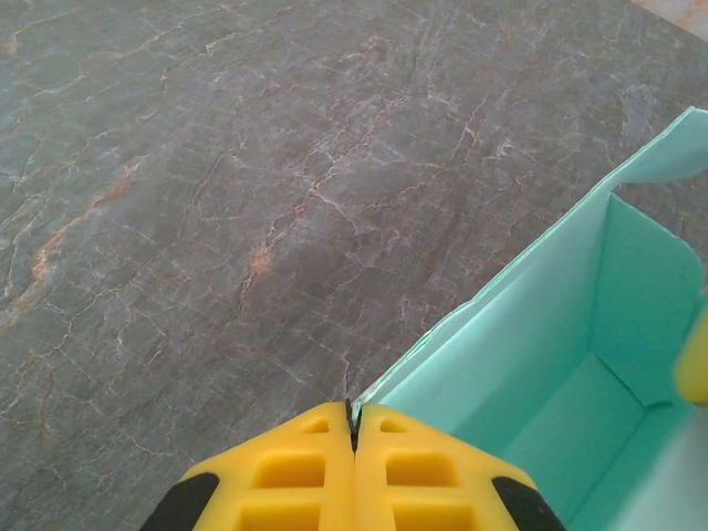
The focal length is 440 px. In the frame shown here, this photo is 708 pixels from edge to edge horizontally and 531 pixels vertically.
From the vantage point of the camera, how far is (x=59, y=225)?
0.791ft

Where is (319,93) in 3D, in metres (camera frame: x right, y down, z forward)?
(-0.023, -0.134, 0.336)

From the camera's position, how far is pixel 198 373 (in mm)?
208

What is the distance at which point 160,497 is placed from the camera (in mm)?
179

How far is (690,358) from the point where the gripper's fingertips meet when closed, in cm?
8.5

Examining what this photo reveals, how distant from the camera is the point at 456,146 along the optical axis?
324mm

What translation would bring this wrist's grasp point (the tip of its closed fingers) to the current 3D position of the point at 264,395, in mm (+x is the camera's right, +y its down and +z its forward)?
(-41, 27, 114)

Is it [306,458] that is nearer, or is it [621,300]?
[306,458]

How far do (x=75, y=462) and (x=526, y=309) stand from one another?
0.628 ft

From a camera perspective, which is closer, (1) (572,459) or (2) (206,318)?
(1) (572,459)

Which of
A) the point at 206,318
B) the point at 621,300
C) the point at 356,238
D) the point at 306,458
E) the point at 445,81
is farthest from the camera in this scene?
the point at 445,81

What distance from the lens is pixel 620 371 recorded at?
0.209 meters

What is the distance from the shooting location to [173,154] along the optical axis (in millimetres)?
281

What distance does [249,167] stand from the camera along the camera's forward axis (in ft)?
0.931

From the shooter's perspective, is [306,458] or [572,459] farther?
[572,459]

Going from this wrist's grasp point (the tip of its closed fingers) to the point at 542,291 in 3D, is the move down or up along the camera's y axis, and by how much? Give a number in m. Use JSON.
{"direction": "up", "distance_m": 0.026}

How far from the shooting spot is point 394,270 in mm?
256

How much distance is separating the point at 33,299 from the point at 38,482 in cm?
8.8

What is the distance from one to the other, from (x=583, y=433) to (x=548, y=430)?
17 mm

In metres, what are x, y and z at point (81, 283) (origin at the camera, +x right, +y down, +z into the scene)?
(-0.139, 0.009, 0.224)

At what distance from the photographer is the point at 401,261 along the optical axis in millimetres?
260

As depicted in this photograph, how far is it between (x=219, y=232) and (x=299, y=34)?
22.1 cm

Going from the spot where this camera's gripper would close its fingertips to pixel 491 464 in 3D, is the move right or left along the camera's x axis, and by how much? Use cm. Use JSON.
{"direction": "right", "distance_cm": 2.1}

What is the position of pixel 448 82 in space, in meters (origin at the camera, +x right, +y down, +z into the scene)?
(0.085, -0.156, 0.367)

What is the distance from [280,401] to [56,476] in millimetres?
95

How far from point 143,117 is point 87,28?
0.116 m

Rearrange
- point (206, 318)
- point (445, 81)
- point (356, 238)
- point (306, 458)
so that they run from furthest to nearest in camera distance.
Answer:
point (445, 81) → point (356, 238) → point (206, 318) → point (306, 458)
